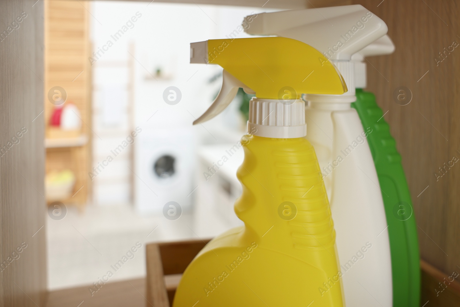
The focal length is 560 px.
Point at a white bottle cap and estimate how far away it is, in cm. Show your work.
Position in the image: (277, 118)
Edges: (249, 116), (304, 120)
Size in the image = sqrt((304 - 249)^2 + (120 - 116)^2) = 55 px
Physical size ≈ 3.6 cm
Depth = focal length * physical size / size in the image = 560 * 3.6 / 55 = 36.7 cm
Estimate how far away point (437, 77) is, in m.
0.388
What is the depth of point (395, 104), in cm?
41.2
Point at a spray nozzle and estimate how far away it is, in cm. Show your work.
Position in the image: (267, 69)
Edges: (190, 62), (340, 74)
Size in the image = sqrt((340 - 190)^2 + (74 - 62)^2) = 150 px
Physical size ≈ 9.6 cm
Depth = focal length * physical size / size in the image = 560 * 9.6 / 150 = 35.8 cm
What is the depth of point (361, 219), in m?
0.370
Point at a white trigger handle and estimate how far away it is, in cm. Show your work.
Position in the image: (223, 96)
Edges: (195, 124), (238, 79)
Size in the image = sqrt((238 - 195)^2 + (124 - 79)^2) = 62 px
Physical size ≈ 4.1 cm
Depth = focal length * physical size / size in the image = 560 * 4.1 / 62 = 37.0 cm
